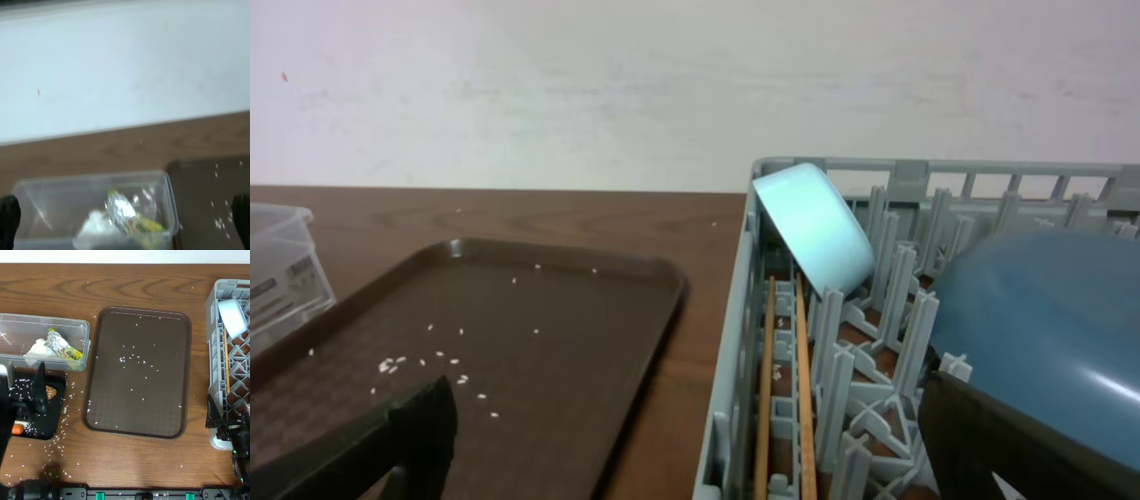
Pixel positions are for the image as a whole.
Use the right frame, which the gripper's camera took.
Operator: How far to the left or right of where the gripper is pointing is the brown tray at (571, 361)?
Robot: Left 3.7 inches.
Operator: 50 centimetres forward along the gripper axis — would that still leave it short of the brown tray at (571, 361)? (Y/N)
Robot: N.
